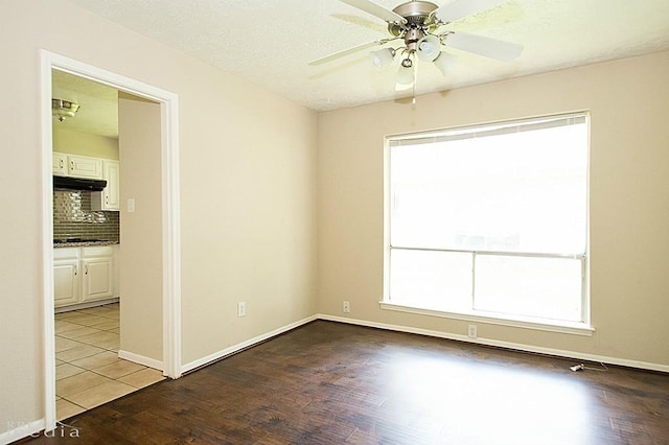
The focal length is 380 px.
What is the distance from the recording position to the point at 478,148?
151 inches

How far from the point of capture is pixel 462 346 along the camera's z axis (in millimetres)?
3701

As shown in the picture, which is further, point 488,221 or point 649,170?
point 488,221

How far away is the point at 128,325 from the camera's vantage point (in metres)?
3.31

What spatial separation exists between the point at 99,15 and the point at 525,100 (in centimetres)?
349

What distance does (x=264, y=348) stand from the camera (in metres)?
3.66

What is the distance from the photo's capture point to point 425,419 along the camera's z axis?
7.74 feet

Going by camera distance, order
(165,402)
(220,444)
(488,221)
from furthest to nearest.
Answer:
1. (488,221)
2. (165,402)
3. (220,444)

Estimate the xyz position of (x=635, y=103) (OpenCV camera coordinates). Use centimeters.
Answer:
(249, -98, 312)

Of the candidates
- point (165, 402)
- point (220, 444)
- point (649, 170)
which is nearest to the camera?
point (220, 444)

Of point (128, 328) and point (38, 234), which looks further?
point (128, 328)

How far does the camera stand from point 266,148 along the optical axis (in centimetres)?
393

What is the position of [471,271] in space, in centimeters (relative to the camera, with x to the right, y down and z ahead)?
(141, 50, 388)

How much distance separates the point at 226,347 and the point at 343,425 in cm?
158

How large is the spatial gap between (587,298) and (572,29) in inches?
86.9

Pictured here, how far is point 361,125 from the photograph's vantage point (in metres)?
4.43

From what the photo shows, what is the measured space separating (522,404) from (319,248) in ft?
9.17

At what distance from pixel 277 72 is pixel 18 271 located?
2454mm

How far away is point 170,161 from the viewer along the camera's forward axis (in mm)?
2945

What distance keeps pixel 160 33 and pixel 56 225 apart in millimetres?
4334

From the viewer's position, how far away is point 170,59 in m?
2.93

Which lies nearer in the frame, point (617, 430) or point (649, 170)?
point (617, 430)

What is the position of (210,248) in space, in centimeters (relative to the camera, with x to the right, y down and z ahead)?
(-109, 22, 330)
